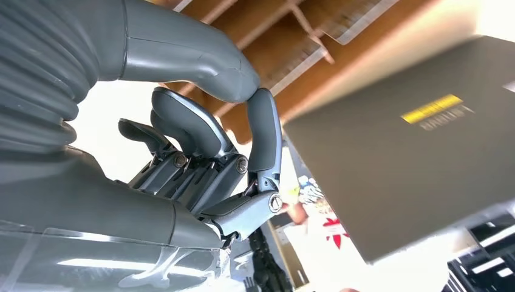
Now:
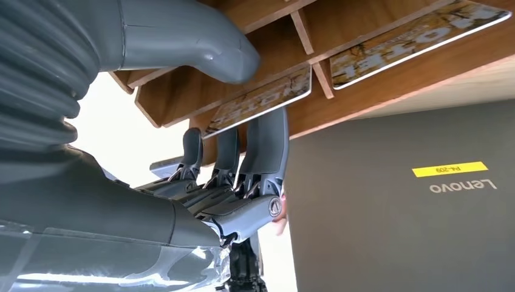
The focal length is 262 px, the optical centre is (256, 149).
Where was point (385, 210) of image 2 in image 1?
[394, 154]
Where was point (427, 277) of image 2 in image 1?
[444, 188]
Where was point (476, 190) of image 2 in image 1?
[458, 119]
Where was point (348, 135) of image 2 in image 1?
[342, 110]
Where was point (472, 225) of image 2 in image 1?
[463, 141]
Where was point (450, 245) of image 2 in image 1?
[452, 160]
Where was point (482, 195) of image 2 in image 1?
[463, 119]
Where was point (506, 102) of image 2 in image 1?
[455, 48]
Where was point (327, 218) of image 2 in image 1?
[350, 174]
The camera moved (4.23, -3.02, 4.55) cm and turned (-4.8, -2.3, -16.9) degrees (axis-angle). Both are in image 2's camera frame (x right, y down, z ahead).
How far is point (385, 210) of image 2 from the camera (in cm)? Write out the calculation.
Same point in image 1: (394, 154)
Lens distortion: small
Without the rotation = (394, 154) rotated by (4.8, 2.3, 16.9) degrees = (403, 174)
Disparity in y = 174 - 210 = -36 px
Pixels from centre = 174 - 149 = 25 px
Depth = (focal length × move down - pixels from centre × move ahead) / disparity = (262 × (-3.02) - 25 × 4.55) / (-36) = (-791.24 - 113.75) / (-36) = -904.99 / (-36) = 25.1 cm
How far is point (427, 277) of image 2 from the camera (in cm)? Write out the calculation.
Same point in image 1: (444, 188)
Lens distortion: small
Without the rotation = (444, 188) rotated by (4.8, 2.3, 16.9) degrees = (440, 222)
Disparity in y = 222 - 277 = -55 px
Pixels from centre = 222 - 149 = 73 px
Depth = (focal length × move down - pixels from centre × move ahead) / disparity = (262 × (-3.02) - 73 × 4.55) / (-55) = (-791.24 - 332.15) / (-55) = -1123.39 / (-55) = 20.4 cm
